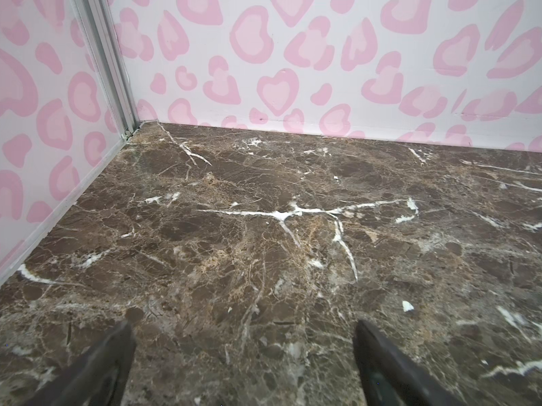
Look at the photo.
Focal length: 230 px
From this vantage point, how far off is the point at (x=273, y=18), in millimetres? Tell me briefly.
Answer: Its depth is about 349 millimetres.
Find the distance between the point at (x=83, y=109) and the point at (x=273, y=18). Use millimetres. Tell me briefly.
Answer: About 329 millimetres, straight-line.
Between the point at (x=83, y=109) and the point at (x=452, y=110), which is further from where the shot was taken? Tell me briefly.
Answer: I think the point at (x=452, y=110).
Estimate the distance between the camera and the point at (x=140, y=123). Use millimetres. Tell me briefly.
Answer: That's 438 millimetres.
